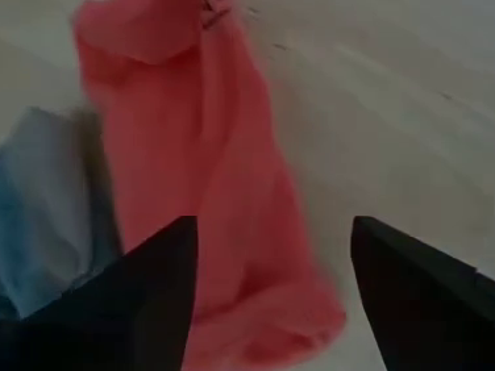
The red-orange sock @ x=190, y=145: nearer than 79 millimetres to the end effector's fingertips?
yes
